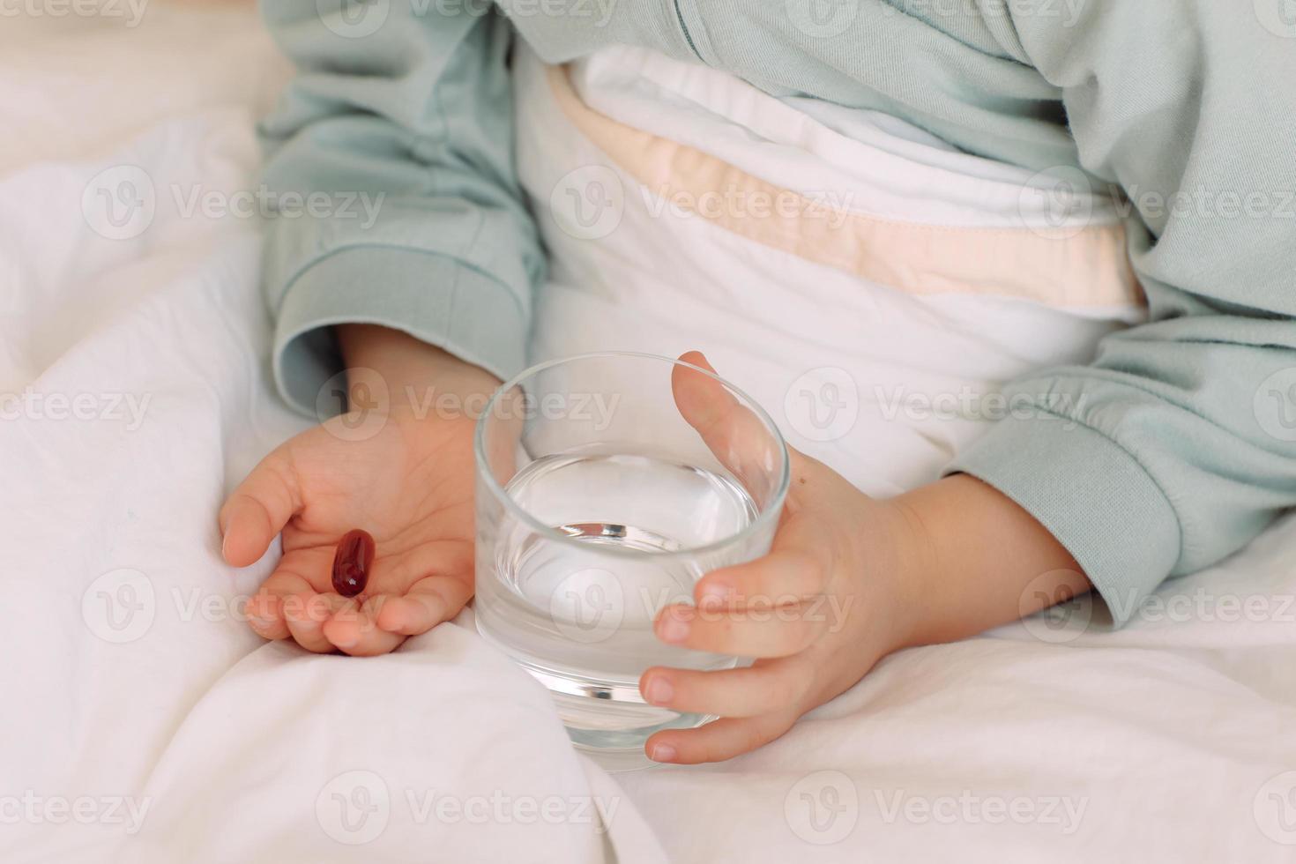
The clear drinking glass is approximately 7 cm in width.
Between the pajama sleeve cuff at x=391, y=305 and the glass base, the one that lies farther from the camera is the pajama sleeve cuff.
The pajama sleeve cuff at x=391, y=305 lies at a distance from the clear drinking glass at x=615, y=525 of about 12 cm.
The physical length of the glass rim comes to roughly 8 cm.
